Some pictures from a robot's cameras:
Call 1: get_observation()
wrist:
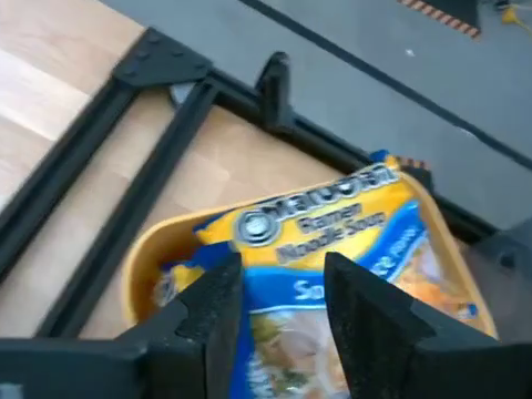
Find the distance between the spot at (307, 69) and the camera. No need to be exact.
Approx. 1573 mm
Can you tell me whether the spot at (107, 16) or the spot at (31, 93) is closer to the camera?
The spot at (31, 93)
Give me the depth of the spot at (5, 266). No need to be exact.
Approx. 203 mm
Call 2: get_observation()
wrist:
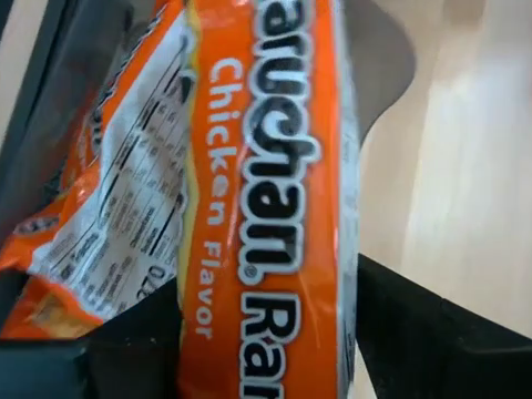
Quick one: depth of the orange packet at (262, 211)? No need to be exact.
Approx. 62 mm
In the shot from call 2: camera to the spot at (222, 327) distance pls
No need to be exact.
Approx. 61 mm
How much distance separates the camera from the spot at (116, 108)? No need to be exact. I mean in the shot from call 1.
Approx. 260 mm
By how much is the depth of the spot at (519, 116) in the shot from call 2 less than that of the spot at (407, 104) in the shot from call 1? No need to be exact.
1378 mm
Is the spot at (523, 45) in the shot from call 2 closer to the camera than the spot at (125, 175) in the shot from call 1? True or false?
False
